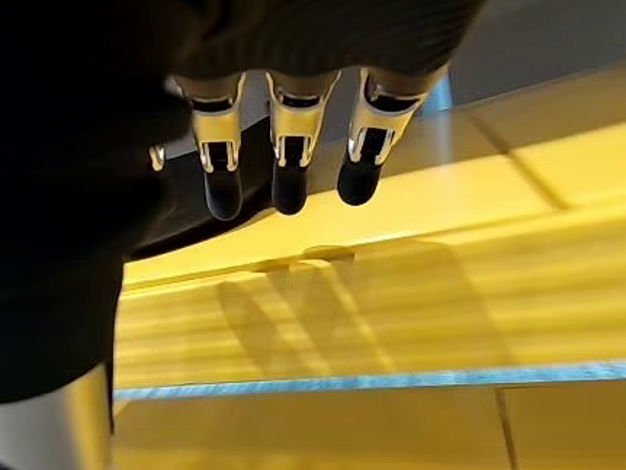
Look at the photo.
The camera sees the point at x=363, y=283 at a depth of 0.155 m.
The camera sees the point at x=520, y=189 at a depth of 0.165 m.
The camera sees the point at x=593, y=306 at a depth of 0.140 m.
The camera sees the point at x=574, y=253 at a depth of 0.138 m.
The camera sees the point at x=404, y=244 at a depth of 0.150 m.
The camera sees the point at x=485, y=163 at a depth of 0.206 m.
